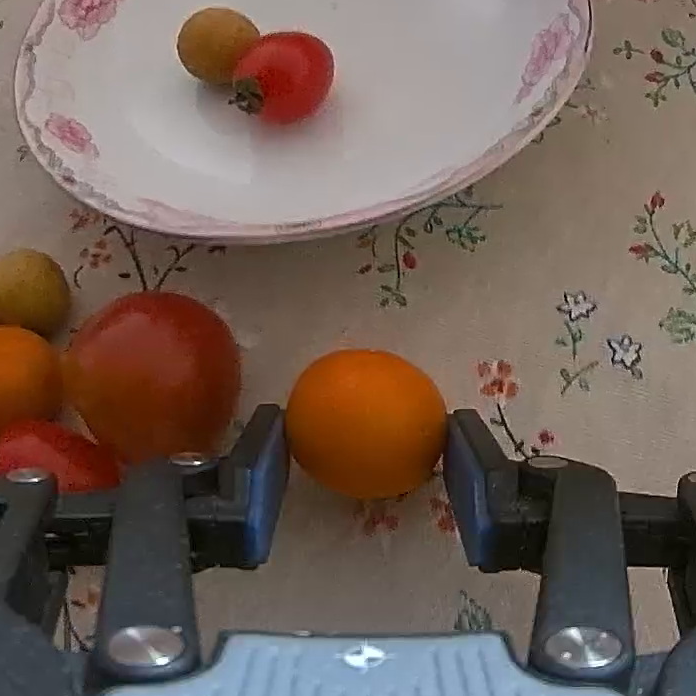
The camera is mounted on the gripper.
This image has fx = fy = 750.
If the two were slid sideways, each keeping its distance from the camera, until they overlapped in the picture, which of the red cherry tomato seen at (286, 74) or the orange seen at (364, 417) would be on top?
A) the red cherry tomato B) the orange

B) the orange

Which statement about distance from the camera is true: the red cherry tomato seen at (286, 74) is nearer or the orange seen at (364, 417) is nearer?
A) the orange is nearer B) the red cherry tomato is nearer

A) the orange is nearer

